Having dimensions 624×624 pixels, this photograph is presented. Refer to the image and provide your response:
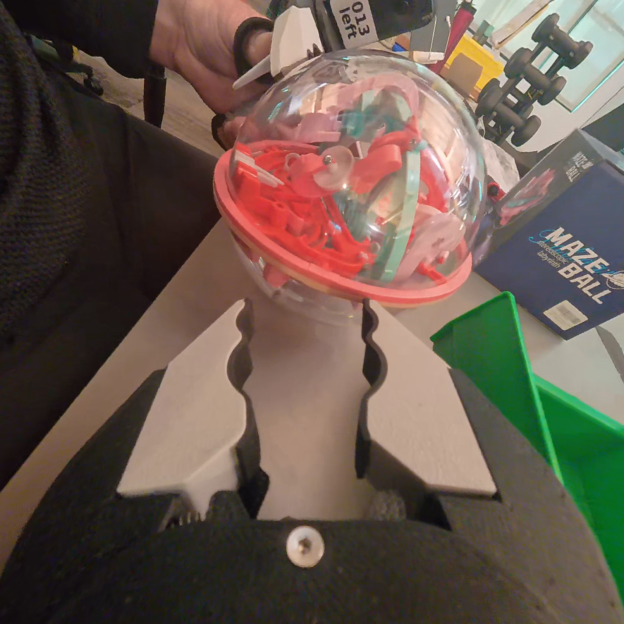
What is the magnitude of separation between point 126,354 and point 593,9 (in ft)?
18.572

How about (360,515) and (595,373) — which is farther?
(595,373)

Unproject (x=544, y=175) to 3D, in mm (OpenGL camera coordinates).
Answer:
(304, 177, -426)

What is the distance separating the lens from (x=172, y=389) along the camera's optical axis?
82 millimetres

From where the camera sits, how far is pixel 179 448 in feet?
0.218

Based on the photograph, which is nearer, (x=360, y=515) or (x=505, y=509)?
(x=505, y=509)

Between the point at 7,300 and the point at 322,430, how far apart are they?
0.167m

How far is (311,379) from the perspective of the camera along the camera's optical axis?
216 millimetres

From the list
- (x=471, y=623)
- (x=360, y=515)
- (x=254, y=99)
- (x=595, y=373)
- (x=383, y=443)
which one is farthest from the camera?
(x=595, y=373)

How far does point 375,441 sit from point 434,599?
0.098 ft

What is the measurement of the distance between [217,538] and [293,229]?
116mm

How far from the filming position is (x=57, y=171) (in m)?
0.134

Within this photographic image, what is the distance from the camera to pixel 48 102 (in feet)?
0.441

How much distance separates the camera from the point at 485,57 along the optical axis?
1443mm

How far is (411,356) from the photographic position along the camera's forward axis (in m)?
0.096

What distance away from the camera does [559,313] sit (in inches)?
16.44

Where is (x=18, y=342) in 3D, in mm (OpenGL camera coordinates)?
(-141, -15, -147)

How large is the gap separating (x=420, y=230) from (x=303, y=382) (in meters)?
0.122

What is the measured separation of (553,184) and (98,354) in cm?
48.8

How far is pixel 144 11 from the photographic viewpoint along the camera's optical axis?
0.254m

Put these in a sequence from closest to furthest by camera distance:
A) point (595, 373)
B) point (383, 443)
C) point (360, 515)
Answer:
point (383, 443), point (360, 515), point (595, 373)

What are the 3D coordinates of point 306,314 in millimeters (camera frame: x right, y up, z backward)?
(-3, -2, -170)

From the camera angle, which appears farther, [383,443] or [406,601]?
[383,443]
